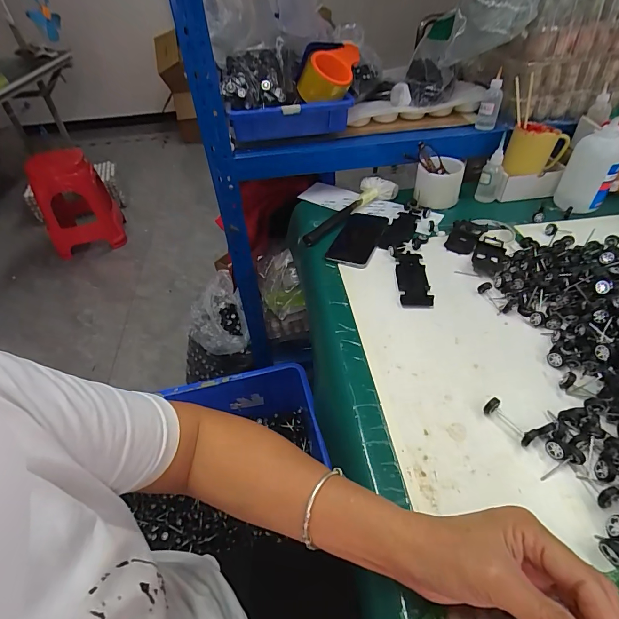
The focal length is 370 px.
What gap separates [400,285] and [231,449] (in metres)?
0.35

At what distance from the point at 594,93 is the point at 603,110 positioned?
41 mm

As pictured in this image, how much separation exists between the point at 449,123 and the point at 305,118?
35.0 centimetres

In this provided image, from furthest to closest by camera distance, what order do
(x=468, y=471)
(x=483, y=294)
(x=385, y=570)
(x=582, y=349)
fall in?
(x=483, y=294)
(x=582, y=349)
(x=468, y=471)
(x=385, y=570)

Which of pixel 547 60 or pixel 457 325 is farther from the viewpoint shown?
pixel 547 60

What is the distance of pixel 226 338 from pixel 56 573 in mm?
998

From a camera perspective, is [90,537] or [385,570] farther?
[385,570]

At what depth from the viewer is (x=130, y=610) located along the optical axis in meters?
0.21

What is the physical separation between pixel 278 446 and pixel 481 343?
30.5cm

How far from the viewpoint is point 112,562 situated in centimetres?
21.5

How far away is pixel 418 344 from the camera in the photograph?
486mm

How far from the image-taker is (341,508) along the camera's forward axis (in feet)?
0.93

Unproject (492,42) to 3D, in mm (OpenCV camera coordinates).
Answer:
(338, -493, 678)

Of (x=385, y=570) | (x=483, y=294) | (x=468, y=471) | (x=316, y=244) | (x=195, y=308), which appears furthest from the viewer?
(x=195, y=308)

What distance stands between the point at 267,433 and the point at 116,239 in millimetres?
2185

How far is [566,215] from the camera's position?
0.69m

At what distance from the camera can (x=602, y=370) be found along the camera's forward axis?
41.5cm

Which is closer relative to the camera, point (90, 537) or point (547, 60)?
point (90, 537)

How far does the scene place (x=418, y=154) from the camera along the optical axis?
696mm

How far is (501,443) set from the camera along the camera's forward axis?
1.269 ft

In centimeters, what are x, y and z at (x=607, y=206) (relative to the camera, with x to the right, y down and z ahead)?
(59.0, -20.4, 72.9)

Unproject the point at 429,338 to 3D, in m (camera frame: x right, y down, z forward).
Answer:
(0.160, 0.039, 0.492)

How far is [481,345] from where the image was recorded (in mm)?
480
